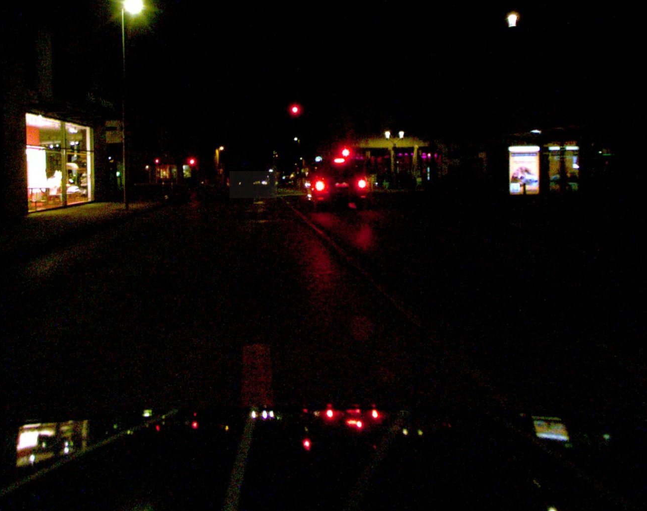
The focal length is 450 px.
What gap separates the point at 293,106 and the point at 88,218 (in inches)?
838

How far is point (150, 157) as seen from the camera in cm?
4960

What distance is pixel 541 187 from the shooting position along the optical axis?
749 inches

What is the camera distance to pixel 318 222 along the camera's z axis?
46.3 feet

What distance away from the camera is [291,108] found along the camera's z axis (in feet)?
107

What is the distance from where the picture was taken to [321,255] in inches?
352

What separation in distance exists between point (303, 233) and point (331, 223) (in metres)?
2.36

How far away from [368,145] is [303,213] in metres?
23.3

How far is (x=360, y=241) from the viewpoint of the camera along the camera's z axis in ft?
34.9

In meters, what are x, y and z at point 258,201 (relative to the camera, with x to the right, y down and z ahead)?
(-3.53, -2.85, 24.00)

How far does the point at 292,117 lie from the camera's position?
108ft

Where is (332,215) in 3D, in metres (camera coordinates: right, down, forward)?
(0.25, -1.41, 16.27)

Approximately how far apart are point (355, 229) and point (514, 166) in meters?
9.42

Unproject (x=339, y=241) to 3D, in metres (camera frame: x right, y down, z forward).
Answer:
(0.31, -0.34, 10.54)

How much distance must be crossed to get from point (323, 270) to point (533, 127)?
36.0m

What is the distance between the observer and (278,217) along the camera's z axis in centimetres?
1595

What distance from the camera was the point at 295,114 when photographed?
3288 cm
